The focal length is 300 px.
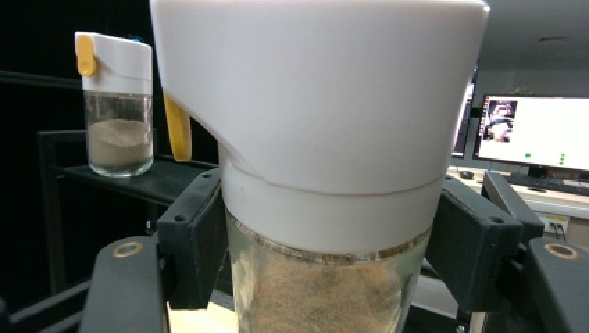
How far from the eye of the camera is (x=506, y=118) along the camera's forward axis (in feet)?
5.833

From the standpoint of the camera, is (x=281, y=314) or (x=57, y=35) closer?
(x=281, y=314)

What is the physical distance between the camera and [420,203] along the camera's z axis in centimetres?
6.8

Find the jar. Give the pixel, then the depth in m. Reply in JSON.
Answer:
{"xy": [327, 139], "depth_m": 0.055}

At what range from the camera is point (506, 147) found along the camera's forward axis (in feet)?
5.852

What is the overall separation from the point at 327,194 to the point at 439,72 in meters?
0.030

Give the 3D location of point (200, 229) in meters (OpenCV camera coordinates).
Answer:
(-0.023, 0.015, 0.073)

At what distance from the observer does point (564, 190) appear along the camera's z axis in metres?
1.476

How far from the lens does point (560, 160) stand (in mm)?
1659

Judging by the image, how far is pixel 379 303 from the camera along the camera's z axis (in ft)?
0.244

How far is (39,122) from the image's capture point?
3.272 feet

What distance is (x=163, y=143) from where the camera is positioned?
1.378 m

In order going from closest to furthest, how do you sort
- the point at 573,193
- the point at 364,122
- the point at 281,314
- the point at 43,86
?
the point at 364,122, the point at 281,314, the point at 43,86, the point at 573,193

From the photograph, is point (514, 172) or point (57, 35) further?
point (514, 172)

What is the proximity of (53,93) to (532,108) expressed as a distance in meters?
2.297

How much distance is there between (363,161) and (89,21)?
143.8 cm

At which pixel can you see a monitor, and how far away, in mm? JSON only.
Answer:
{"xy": [532, 131], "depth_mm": 1717}

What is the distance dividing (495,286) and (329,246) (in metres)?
0.045

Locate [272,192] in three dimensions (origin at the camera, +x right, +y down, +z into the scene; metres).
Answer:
(-0.004, 0.005, 0.063)
